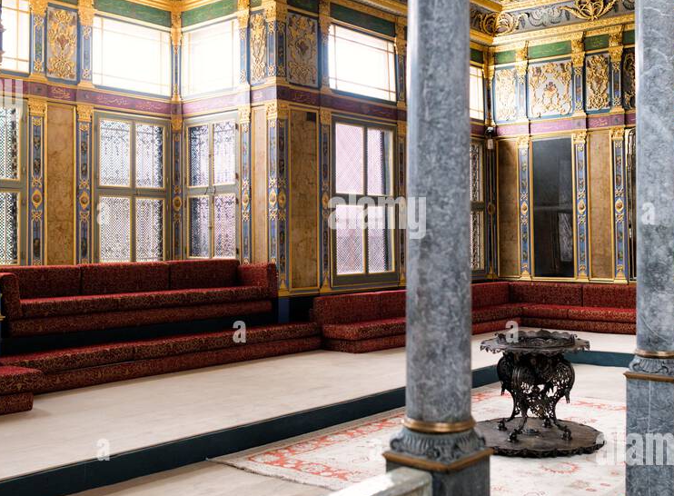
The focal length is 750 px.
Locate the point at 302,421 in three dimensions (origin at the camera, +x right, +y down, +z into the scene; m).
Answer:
(-0.29, 1.46, 6.30)

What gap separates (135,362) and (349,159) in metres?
4.43

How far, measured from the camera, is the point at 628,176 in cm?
1202

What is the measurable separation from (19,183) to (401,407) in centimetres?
580

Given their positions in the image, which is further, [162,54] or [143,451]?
[162,54]

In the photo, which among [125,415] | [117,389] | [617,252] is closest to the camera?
[125,415]

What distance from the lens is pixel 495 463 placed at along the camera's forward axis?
5350 millimetres

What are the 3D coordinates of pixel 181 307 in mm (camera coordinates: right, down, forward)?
(-1850, 712, 9082)

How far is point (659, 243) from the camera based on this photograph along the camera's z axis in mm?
3528

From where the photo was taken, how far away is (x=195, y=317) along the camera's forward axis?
29.7ft

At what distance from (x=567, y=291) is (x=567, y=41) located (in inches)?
169

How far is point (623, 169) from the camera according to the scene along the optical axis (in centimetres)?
1204

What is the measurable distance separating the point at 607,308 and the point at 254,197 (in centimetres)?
592

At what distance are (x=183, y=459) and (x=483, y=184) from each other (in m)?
9.27

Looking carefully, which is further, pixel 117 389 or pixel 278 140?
pixel 278 140

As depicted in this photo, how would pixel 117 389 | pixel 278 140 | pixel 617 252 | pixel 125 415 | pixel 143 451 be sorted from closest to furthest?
pixel 143 451
pixel 125 415
pixel 117 389
pixel 278 140
pixel 617 252

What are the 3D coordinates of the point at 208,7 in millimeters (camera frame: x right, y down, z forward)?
(-1860, -3496, 11111)

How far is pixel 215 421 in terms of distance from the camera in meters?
5.99

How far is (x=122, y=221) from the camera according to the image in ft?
35.6

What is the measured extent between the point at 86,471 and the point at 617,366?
6965 mm

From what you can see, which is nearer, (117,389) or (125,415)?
(125,415)

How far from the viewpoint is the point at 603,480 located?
4.94 metres

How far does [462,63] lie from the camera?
250 centimetres
